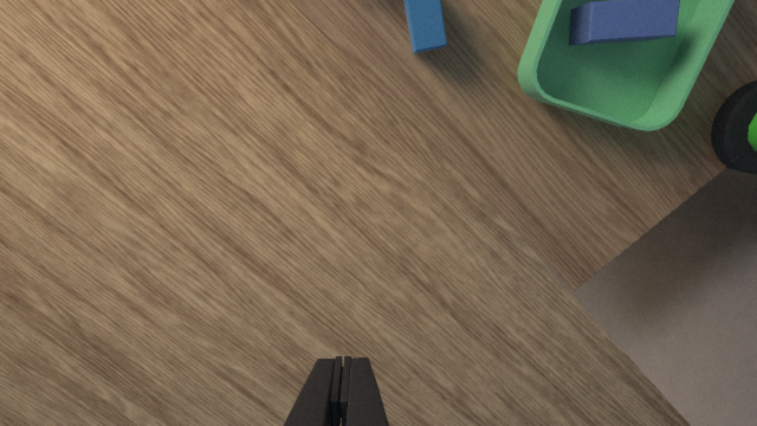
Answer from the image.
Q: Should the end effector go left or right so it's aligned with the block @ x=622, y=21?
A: Right
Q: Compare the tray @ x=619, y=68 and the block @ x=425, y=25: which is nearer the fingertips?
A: The block
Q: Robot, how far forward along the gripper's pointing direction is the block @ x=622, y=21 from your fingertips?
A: ~26.4 cm
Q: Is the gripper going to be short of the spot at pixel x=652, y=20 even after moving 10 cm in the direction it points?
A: Yes
